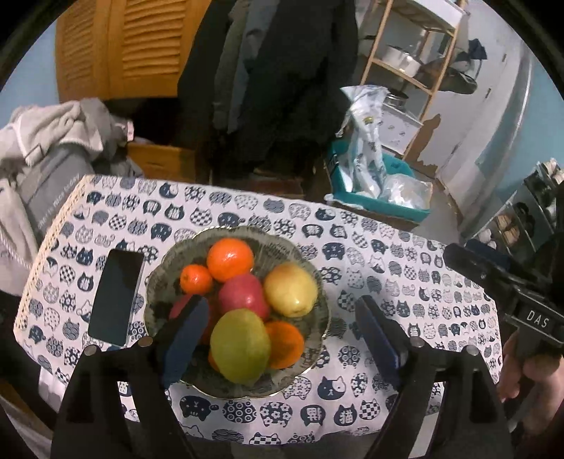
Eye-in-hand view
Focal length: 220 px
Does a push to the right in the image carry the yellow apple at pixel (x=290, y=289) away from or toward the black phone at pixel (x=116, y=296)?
away from

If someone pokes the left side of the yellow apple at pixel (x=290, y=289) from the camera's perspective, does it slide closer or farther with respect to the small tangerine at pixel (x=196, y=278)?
farther

